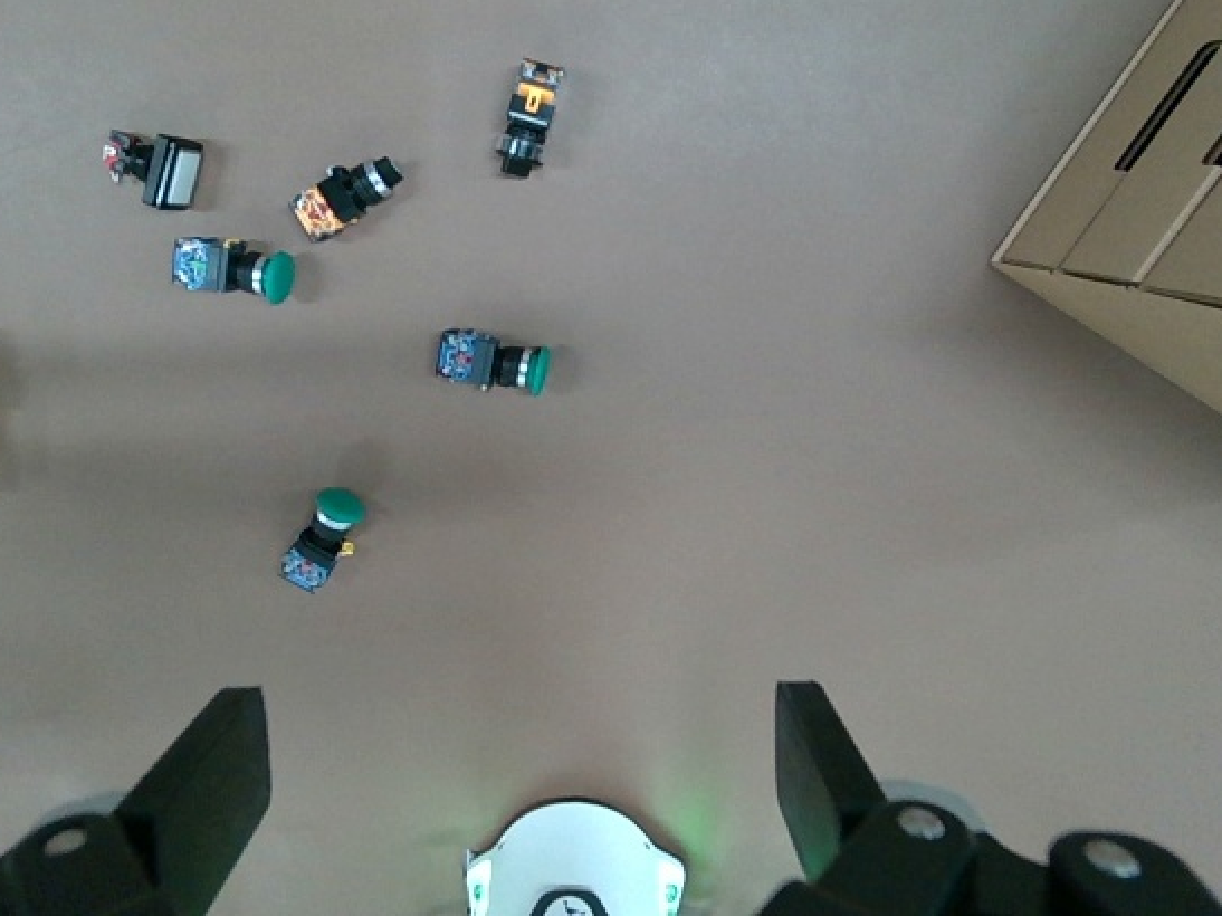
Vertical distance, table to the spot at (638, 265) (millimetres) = 0
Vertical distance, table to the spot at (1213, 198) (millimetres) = 180
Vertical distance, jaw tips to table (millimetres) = 493
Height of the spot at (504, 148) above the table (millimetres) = 25
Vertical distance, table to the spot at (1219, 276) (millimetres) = 225
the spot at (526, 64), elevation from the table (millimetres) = 25
